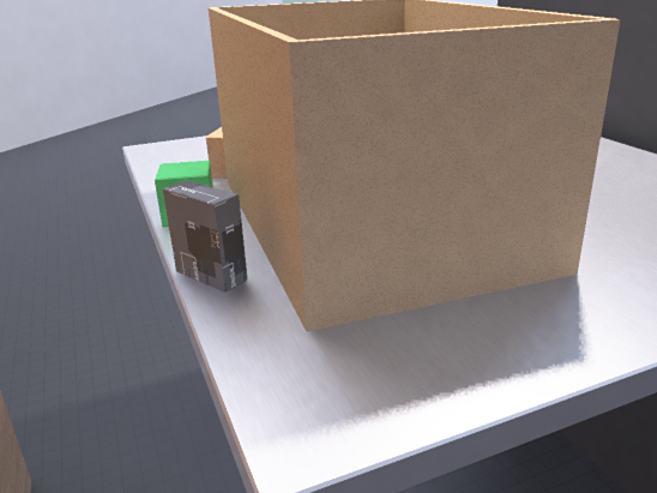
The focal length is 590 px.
The box seen at (206, 234) lies at a distance from the surface at (541, 137) of about 0.290 m.
For the box seen at (206, 234) versus the surface at (185, 365), closer to the camera is the box seen at (206, 234).
From where the picture was taken, the surface at (602, 170) is about 0.797 m away.
Of the surface at (398, 167) and the surface at (631, 100), the one with the larger depth is the surface at (631, 100).
Seen from the camera, the surface at (541, 137) lies at a depth of 0.468 m.
The surface at (573, 109) lies at roughly 0.467 m from the camera.
From the lens, the surface at (464, 19) is about 0.639 m away.
